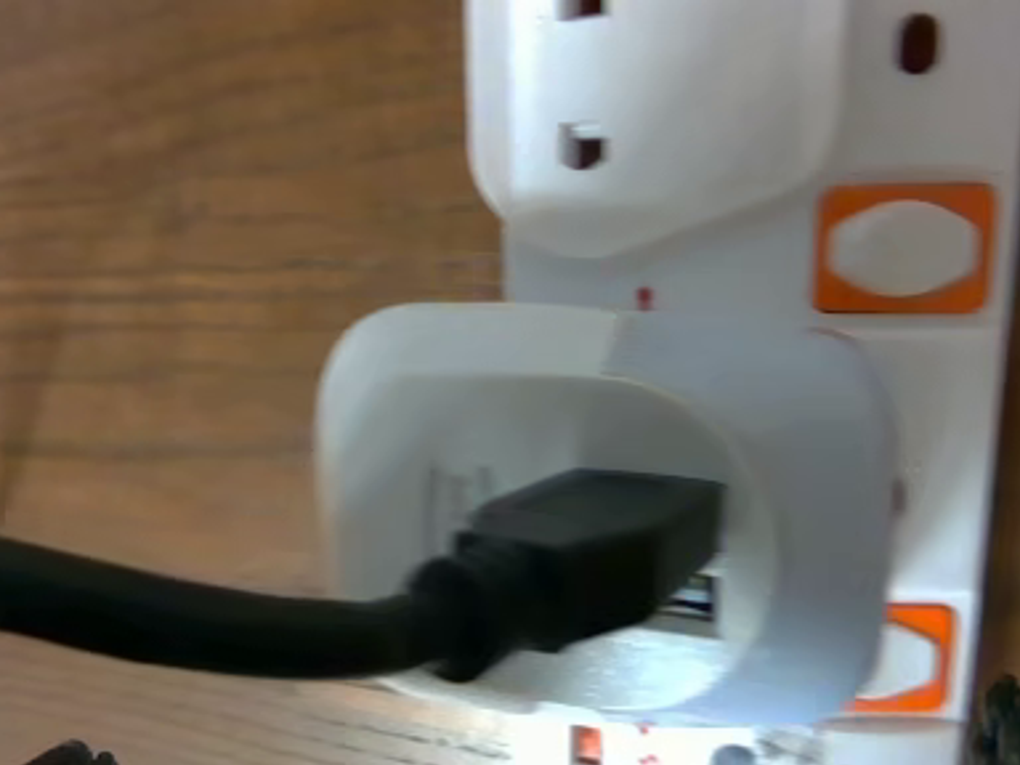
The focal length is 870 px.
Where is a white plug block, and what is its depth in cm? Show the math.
Pixel: (654, 120)
Edge pixels: (471, 128), (835, 128)
Size in pixels = 835 - 471 = 364 px
True size: about 4.6 cm
Distance = focal length * true size / size in pixels = 870 * 4.6 / 364 = 11.0 cm
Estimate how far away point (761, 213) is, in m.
0.106
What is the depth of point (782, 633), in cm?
8.5
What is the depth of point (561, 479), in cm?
8.3
